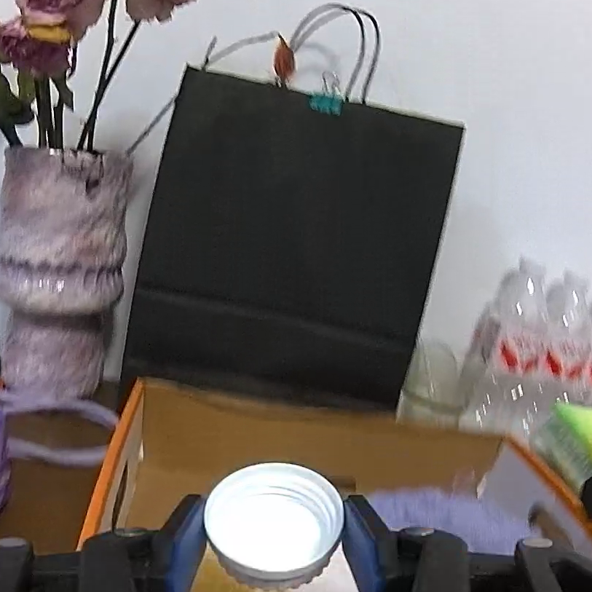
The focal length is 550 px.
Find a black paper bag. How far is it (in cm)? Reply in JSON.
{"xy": [295, 226], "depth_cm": 46.1}
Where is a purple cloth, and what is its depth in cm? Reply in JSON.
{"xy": [485, 525], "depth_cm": 34.6}
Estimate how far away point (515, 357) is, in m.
0.555
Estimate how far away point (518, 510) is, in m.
0.430
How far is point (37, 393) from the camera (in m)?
0.499
